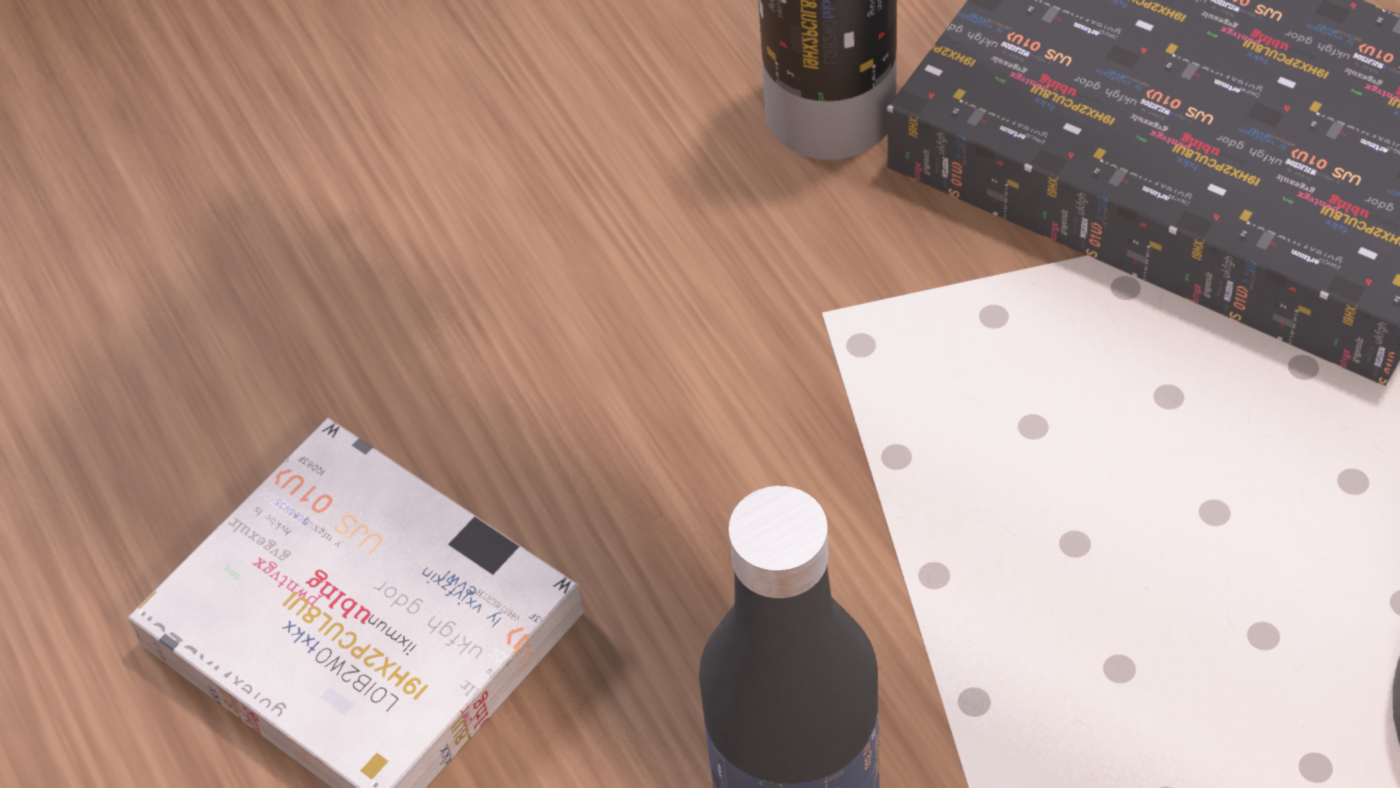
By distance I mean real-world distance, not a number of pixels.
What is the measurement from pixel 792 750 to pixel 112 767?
0.312 metres

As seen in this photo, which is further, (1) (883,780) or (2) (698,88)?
(2) (698,88)

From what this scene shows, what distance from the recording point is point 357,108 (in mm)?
1206

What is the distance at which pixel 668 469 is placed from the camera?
3.553 feet

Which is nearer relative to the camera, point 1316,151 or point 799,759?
point 799,759

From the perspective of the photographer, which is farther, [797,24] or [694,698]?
[797,24]

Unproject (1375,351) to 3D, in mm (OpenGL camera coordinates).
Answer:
(278, 17, -1068)

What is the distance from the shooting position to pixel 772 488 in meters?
0.802

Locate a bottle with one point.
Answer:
(788, 660)

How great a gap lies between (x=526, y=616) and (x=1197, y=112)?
0.364m

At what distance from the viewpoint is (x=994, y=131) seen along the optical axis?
43.98 inches

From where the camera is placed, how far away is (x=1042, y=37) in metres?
1.146

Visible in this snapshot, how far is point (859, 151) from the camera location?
3.841 feet

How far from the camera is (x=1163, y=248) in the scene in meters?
1.096

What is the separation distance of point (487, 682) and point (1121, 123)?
0.365 m

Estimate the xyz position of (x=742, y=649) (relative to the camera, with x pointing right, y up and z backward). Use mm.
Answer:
(14, -82, -836)

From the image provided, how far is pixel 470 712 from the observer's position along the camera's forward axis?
3.297 ft

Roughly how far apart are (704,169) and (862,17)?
115 millimetres
